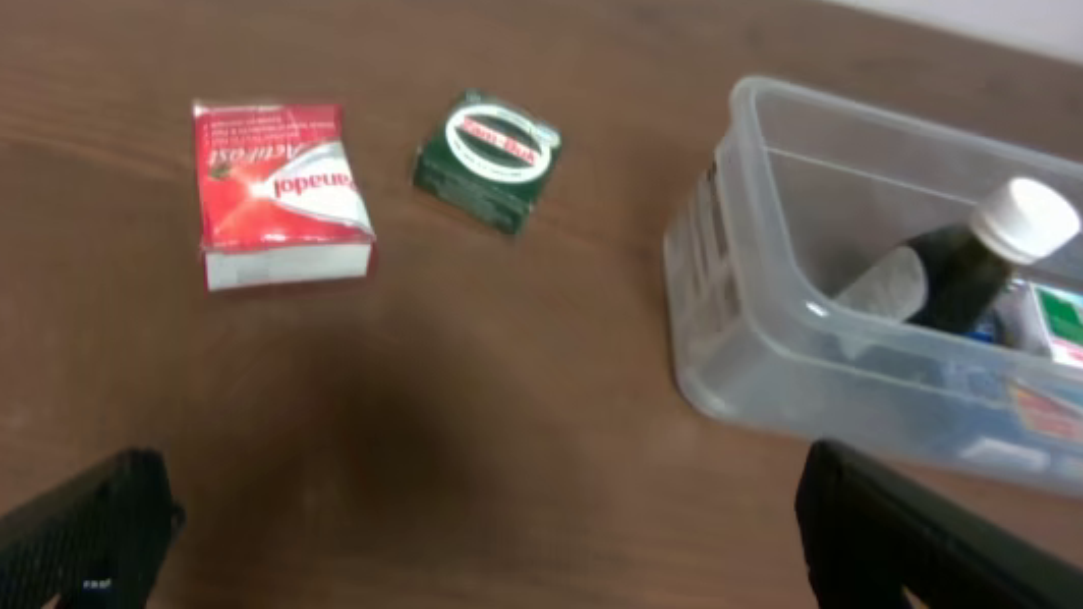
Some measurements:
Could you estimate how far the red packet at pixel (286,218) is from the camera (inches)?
Estimated at 10.6 inches.
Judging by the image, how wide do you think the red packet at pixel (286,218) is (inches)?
About 2.5 inches.
